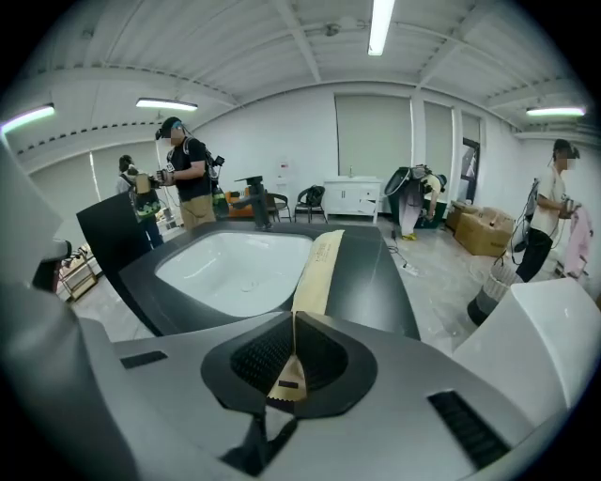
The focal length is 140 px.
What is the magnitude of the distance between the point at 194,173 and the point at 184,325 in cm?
129.2

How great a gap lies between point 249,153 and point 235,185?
2.922ft

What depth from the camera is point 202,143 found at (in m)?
1.009

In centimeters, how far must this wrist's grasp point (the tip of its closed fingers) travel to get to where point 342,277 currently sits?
17.3

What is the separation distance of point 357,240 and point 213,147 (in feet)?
14.239

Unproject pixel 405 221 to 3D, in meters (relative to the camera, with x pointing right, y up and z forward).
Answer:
(1.522, 0.290, 1.726)

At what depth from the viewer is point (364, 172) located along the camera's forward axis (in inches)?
101.31

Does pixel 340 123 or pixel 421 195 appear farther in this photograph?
pixel 340 123

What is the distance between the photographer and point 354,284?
23.6cm

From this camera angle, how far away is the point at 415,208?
63.17 inches

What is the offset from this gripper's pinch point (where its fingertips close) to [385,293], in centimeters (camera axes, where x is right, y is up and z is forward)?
(15.2, -3.3, 9.9)

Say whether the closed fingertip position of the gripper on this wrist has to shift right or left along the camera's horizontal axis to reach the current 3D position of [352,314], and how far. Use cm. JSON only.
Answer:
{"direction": "right", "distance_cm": 8.5}

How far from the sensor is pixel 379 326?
15.7 centimetres

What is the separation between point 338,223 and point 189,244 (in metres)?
2.429

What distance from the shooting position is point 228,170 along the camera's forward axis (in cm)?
320.8

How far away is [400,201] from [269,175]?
2.635 meters

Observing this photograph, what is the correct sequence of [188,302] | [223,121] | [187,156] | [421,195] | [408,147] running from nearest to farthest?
[188,302] → [187,156] → [421,195] → [408,147] → [223,121]

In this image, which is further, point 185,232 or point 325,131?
point 325,131

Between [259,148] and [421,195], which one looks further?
[259,148]

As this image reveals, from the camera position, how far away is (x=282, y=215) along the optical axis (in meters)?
3.203

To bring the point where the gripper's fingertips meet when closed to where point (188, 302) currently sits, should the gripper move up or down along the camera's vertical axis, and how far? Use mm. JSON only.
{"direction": "down", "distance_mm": 60}

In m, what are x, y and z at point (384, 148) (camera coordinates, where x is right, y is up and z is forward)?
(1.714, 1.835, 2.261)

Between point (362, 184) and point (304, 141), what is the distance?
148.6 cm

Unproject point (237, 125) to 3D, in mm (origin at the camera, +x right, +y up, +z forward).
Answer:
(-1431, 2745, 2652)

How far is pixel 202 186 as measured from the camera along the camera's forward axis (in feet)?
3.666

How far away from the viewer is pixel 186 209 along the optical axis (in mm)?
1122

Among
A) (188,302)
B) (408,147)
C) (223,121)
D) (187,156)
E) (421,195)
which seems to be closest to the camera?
(188,302)
